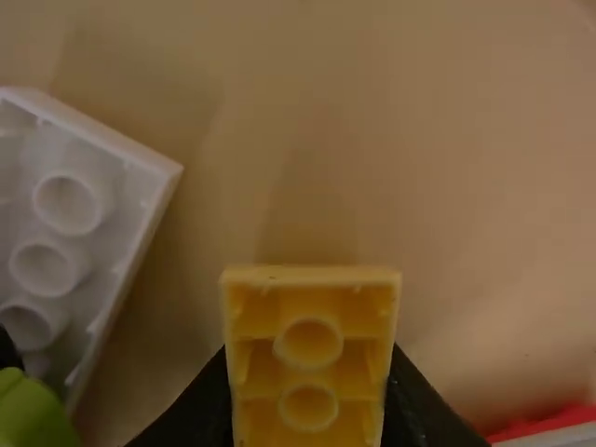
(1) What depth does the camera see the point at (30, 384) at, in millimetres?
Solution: 68 mm
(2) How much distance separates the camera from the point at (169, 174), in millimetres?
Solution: 68 mm
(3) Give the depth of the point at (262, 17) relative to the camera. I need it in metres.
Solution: 0.069 m
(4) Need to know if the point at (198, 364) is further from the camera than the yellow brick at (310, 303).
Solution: yep
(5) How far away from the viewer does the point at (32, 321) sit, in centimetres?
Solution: 7.8 cm
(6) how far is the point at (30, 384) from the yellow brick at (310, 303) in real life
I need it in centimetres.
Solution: 5.5 cm
